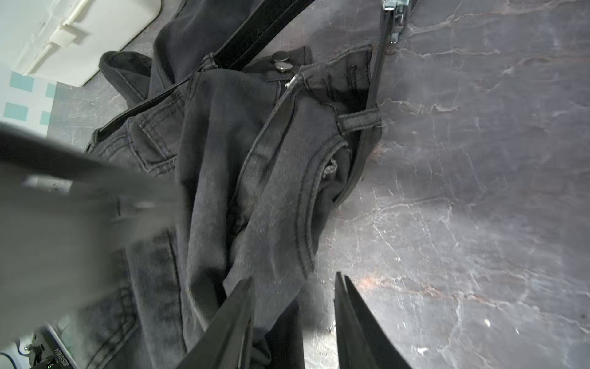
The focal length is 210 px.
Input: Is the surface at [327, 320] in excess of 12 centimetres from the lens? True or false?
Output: true
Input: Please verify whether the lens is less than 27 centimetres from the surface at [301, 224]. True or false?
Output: true
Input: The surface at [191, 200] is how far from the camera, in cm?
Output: 16.8 centimetres
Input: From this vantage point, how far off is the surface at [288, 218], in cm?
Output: 13.8 centimetres
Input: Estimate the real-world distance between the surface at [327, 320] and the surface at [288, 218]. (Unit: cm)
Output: 11.1 centimetres
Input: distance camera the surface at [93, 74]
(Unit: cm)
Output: 37.0 centimetres
